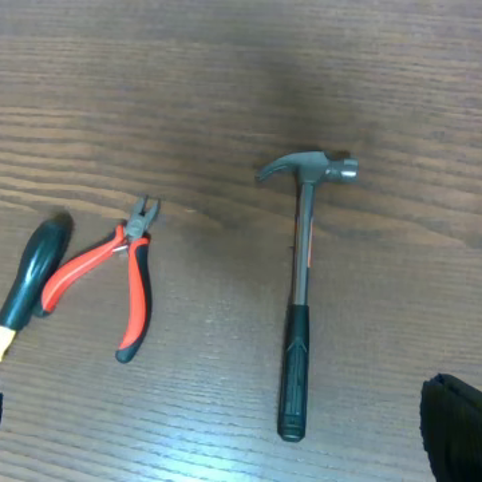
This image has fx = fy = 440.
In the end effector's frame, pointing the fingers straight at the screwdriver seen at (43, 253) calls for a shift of 4.4 inches to the left and 2.4 inches down.
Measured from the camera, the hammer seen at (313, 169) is 11.4 inches away.
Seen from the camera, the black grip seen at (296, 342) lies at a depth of 10.7 inches.
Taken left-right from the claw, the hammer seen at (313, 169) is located 2.7 inches to the right.
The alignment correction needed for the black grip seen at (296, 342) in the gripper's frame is 2.1 inches to the right and 4.1 inches down.
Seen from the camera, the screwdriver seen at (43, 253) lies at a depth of 11.3 inches.
